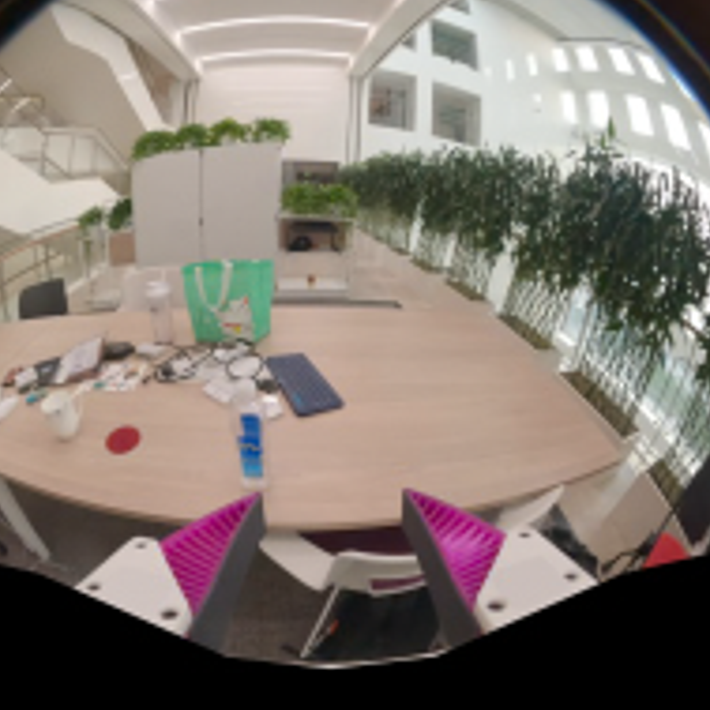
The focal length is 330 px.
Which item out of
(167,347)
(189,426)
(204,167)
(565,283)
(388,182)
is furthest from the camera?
(388,182)

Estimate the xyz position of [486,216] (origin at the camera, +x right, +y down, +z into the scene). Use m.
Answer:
(1.243, -1.304, 2.700)

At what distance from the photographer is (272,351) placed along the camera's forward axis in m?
1.011

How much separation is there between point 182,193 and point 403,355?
2.953 meters

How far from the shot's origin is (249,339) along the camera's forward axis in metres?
1.002

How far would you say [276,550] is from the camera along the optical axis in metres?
0.477

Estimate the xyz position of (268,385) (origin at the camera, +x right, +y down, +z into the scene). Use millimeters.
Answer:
(-225, 78, 836)

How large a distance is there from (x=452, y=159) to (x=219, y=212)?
249.5 centimetres

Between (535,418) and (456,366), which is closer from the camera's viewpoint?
(535,418)

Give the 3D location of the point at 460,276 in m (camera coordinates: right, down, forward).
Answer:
(1.156, -0.866, 3.400)

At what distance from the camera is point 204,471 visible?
22.00 inches

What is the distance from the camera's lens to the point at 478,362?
1.088m

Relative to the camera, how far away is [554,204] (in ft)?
6.373

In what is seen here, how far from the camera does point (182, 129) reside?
2.420 m

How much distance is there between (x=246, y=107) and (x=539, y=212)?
6.561m

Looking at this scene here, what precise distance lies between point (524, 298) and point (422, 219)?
1.958 metres

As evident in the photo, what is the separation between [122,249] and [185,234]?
807 mm

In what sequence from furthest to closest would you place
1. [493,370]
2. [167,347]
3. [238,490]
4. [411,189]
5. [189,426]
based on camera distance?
[411,189], [493,370], [167,347], [189,426], [238,490]

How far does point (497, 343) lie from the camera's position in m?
1.257

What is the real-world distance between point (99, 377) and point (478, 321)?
1.536 m

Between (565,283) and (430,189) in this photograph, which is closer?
(565,283)

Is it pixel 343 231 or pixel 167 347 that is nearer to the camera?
pixel 167 347

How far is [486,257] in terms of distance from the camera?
2.901 meters
